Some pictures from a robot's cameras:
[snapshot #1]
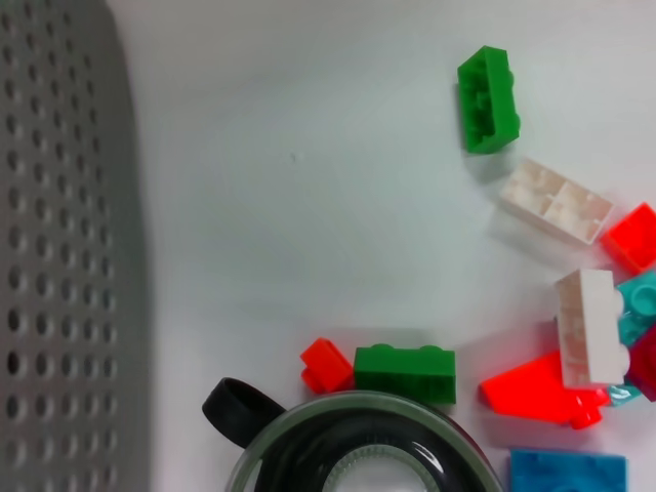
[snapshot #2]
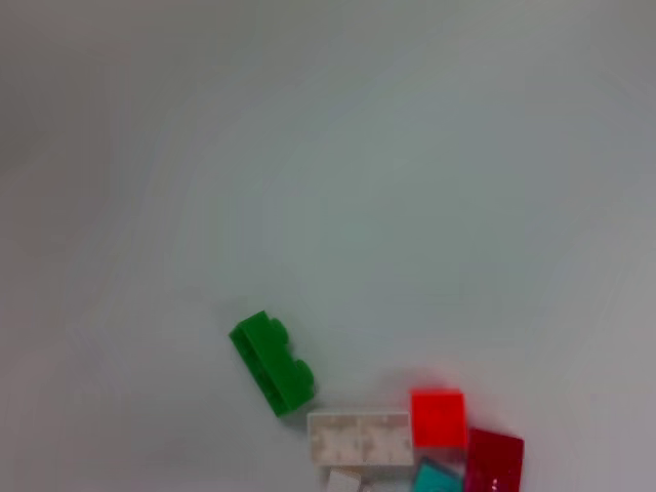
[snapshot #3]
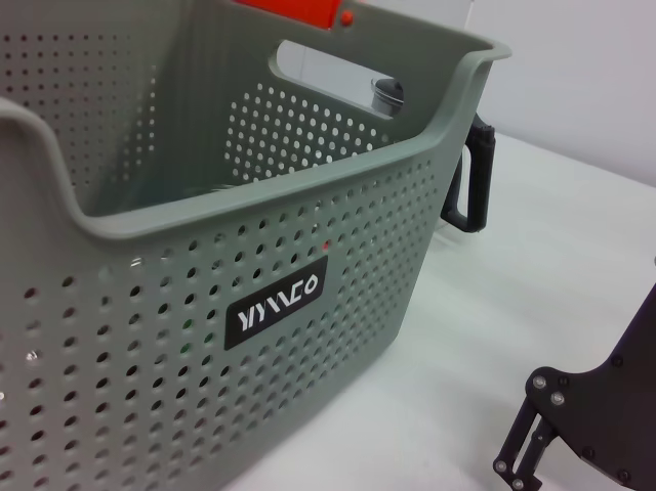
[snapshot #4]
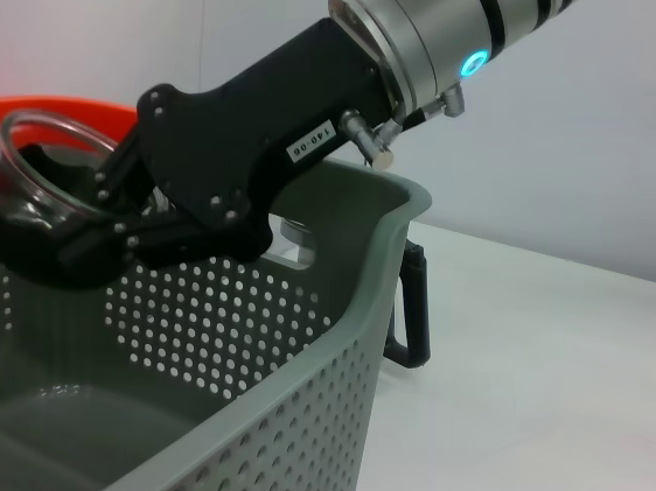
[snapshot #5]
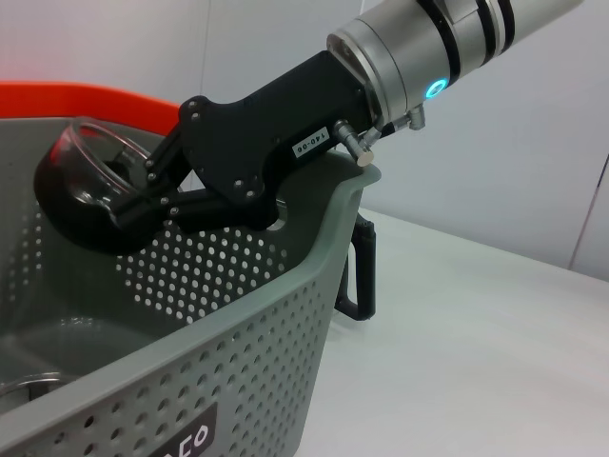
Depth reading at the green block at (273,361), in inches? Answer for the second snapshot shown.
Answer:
7.6 inches
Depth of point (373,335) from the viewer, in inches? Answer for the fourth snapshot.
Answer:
12.0 inches
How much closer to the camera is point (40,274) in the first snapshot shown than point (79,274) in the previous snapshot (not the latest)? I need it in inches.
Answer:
5.2 inches
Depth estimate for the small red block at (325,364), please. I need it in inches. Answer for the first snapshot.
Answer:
7.8 inches
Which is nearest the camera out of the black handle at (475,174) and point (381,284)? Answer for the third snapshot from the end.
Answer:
Point (381,284)
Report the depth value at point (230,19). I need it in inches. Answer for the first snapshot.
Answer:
9.6 inches
